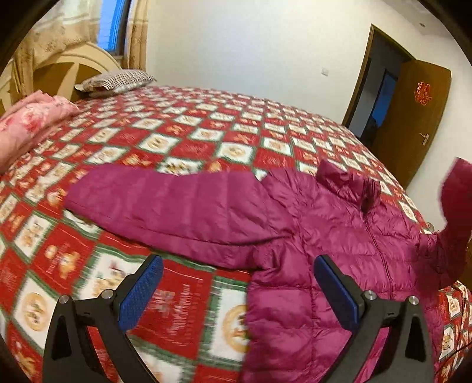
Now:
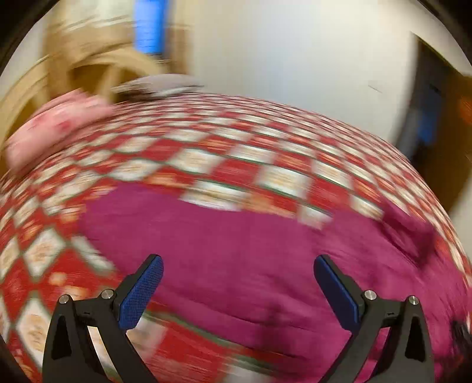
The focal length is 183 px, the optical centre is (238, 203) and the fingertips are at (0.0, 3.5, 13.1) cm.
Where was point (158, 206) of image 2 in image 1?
[133, 176]
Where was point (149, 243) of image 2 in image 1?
[129, 204]
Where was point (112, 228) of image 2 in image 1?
[96, 200]
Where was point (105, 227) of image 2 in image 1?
[89, 200]
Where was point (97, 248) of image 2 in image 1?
[83, 218]
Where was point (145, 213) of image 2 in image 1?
[123, 183]
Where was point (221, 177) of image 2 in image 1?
[181, 154]
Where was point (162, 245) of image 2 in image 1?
[141, 203]
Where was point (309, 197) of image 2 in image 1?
[256, 163]
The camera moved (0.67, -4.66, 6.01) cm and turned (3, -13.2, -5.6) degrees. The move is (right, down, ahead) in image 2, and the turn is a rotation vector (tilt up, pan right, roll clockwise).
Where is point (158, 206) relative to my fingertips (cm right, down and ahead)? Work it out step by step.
In image 1: (133, 176)
Lens distortion: too large to triangulate
Depth by eye ~ 22.0 cm
Right of the camera ~ -10.4 cm
Down from the camera ~ 0.4 cm
From the fingertips = (right, down, depth) - fingertips = (-10.4, 0.4, 22.0) - (0.0, 3.5, 13.1) = (-10.4, -3.1, 8.9) cm
Between the fingers? no
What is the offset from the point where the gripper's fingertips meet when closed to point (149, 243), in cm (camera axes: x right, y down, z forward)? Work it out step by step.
In image 1: (129, 204)
Lens distortion: too large to triangulate
Depth by eye ~ 17.4 cm
Right of the camera ~ -9.4 cm
Down from the camera ~ 4.3 cm
From the fingertips = (right, down, depth) - fingertips = (-9.4, 4.3, 17.4) - (0.0, 3.5, 13.1) = (-9.4, 0.8, 4.3) cm
Between the fingers? no
